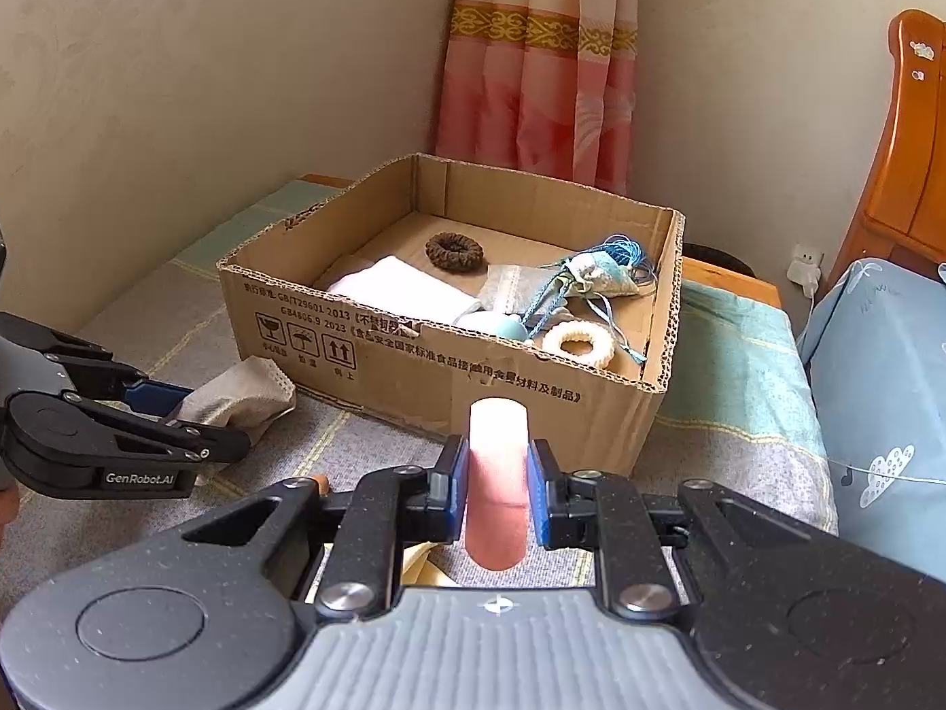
> Which way must the blue tasselled sachet move to reach the brown scrunchie, left or right?
A. left B. right
A
> From the brown scrunchie, is the pouch down or up in the frame?
A. up B. down
B
> Relative position in the image: is the brown scrunchie right or left of the pouch?
A. left B. right
B
> If the pouch stays put, which way does the box at <448, 390> go to reach it, right or left?
A. left B. right
A
